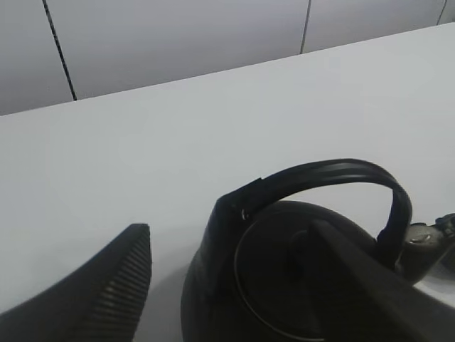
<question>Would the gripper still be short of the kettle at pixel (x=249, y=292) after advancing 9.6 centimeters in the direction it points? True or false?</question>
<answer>false</answer>
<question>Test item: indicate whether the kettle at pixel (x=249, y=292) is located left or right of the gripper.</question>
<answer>right</answer>
